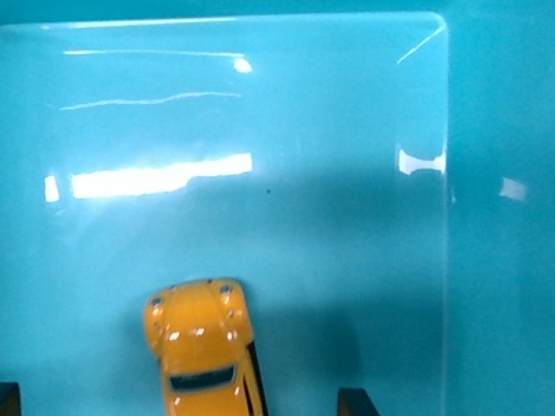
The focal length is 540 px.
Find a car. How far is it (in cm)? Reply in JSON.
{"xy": [212, 390], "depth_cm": 22.7}
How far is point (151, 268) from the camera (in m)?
0.262
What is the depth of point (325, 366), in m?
0.258
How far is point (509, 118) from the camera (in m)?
0.198
